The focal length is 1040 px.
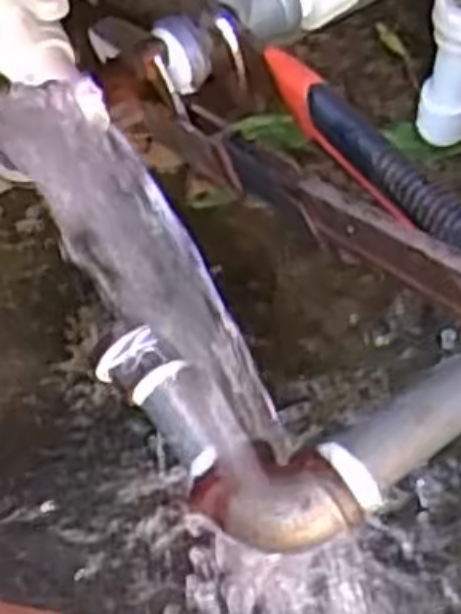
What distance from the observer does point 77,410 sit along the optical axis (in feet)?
2.059

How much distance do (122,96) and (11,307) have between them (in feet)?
0.861

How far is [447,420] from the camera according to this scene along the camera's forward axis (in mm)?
382

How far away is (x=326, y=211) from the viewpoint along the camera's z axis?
0.345 m

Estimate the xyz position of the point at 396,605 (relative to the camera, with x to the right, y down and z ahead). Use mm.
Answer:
(88, 159, 562)

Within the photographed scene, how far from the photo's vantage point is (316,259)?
666mm

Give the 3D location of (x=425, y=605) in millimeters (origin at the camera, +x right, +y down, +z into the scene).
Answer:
(103, 159, 563)

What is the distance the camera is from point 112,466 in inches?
24.11

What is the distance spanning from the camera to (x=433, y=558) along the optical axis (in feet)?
1.888

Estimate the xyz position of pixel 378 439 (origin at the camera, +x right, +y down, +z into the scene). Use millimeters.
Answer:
(54, 48, 382)

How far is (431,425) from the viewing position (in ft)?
1.251

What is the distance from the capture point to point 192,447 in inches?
15.21

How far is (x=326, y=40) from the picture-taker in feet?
2.444
